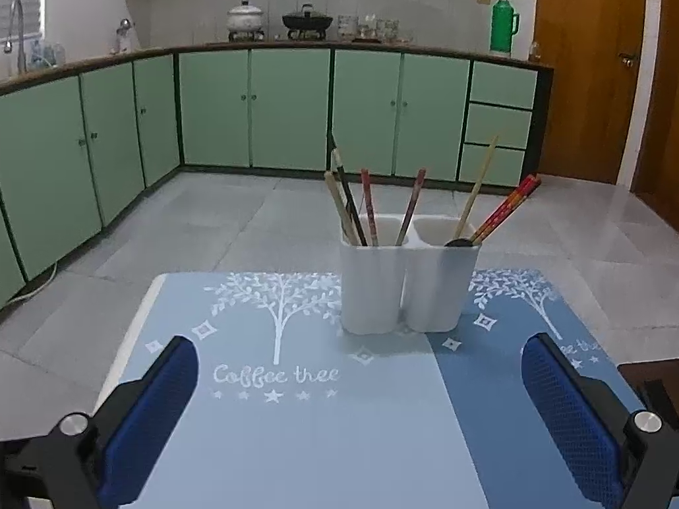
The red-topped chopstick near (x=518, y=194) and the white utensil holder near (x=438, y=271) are one hundred twenty-one millimetres apart.
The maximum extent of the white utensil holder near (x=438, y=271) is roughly one hundred forty millimetres.
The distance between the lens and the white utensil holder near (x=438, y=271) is four hundred twenty-nine millimetres.
